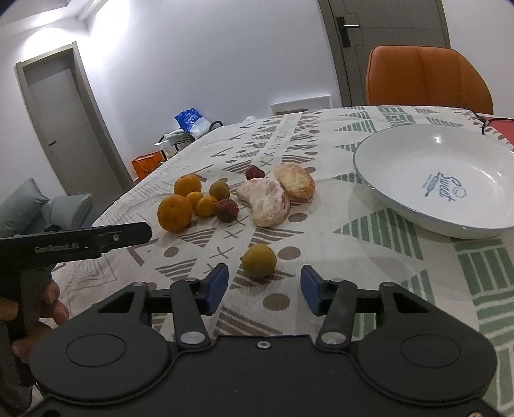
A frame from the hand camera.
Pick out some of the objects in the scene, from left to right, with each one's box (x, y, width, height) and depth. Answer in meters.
1. gray cushion: [50, 194, 43, 36], 1.196 m
2. orange box: [132, 151, 32, 30], 2.322 m
3. orange fruit: [157, 194, 36, 39], 0.249 m
4. orange fruit: [174, 174, 28, 23], 0.306 m
5. blue plastic bag: [175, 108, 27, 24], 1.802 m
6. orange fruit: [186, 191, 18, 19], 0.275 m
7. orange fruit: [195, 195, 22, 22], 0.264 m
8. yellow-green round fruit: [209, 180, 21, 21], 0.280 m
9. dark red fruit: [216, 199, 23, 23], 0.247 m
10. bread piece: [236, 178, 54, 49], 0.235 m
11. yellow-green round fruit: [242, 244, 35, 35], 0.171 m
12. dark red fruit: [245, 165, 20, 15], 0.296 m
13. bread piece: [273, 163, 42, 39], 0.235 m
14. white enamel bowl: [353, 124, 161, 115], 0.193 m
15. brown leather chair: [367, 46, 126, 68], 0.570 m

